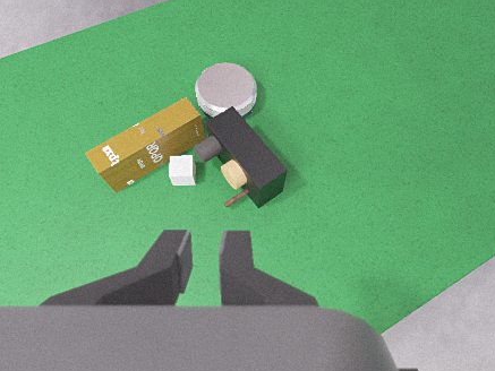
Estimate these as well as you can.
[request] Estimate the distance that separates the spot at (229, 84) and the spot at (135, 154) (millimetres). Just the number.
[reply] 164
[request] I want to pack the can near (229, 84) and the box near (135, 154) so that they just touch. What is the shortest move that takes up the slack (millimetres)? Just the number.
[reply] 20
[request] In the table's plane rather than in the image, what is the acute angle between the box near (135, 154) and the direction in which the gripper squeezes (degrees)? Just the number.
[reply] 37
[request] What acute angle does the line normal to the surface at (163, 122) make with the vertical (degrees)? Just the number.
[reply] 0
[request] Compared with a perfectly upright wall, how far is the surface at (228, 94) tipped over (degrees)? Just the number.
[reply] 90
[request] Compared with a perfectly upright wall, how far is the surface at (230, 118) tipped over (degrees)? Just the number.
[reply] 90
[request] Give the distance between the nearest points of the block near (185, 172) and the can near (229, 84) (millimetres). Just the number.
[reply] 72
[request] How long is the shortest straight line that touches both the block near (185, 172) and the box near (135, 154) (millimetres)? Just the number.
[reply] 10
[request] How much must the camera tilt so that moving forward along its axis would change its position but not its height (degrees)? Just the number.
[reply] 66
